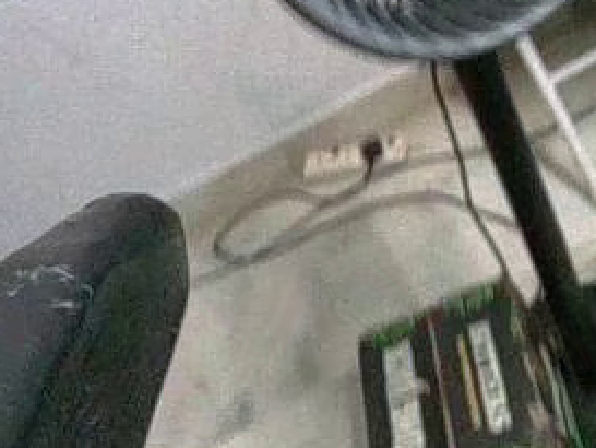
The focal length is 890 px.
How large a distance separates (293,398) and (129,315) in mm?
1077

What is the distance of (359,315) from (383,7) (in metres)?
0.69

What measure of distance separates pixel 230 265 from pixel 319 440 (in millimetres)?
369

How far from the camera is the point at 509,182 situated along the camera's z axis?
0.79 metres

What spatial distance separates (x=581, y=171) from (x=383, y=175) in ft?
1.09

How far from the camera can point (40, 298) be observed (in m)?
0.07

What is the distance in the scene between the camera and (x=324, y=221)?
1344 millimetres

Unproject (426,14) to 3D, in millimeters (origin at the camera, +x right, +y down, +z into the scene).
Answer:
(81, -131, 550)

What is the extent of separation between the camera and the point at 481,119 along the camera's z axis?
0.75m

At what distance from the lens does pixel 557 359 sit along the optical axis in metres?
0.95

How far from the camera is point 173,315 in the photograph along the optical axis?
10.3cm

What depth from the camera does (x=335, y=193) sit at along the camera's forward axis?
4.522 feet

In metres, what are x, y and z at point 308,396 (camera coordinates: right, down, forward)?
(0.015, 0.216, 1.130)

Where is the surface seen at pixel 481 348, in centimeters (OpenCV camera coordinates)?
(18.5, 12.5, 89.0)

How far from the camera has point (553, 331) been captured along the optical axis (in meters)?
0.97

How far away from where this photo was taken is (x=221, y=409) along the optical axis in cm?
117.9
